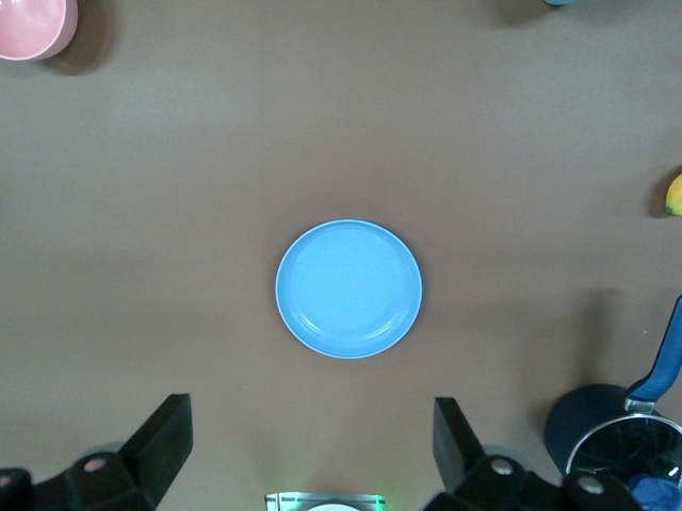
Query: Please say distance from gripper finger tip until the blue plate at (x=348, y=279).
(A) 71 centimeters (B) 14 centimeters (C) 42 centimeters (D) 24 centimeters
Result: C
